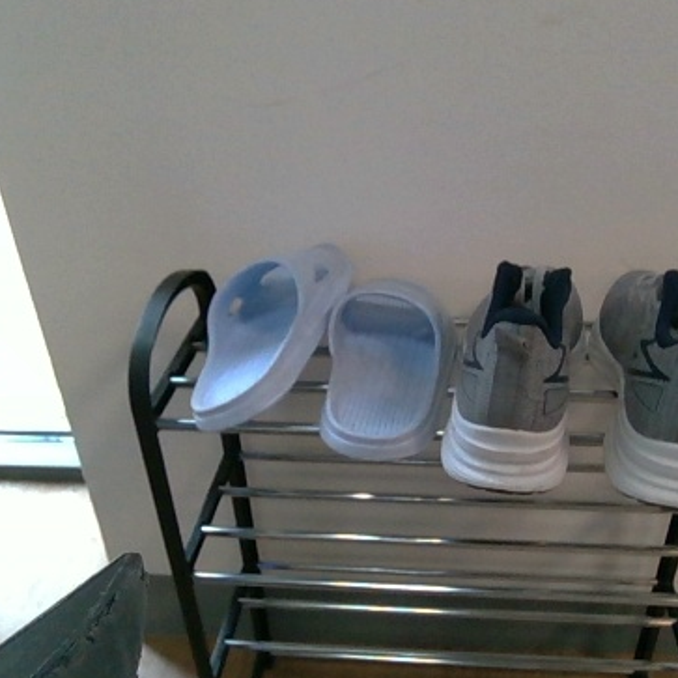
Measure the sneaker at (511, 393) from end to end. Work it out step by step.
Actual size ≈ 14.6 cm
Endpoints: (501, 490), (525, 267)
Size in pixels = sqrt((525 - 501)^2 + (490 - 267)^2) = 224 px
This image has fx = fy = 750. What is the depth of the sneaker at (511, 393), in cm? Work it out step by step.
Depth = focal length * actual size / size in pixels = 750 * 14.6 / 224 = 48.9 cm
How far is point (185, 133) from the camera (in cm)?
57.9
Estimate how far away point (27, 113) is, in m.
0.580
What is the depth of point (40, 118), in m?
0.583
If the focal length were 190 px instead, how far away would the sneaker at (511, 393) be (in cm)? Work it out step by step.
Depth = focal length * actual size / size in pixels = 190 * 14.6 / 224 = 12.4 cm
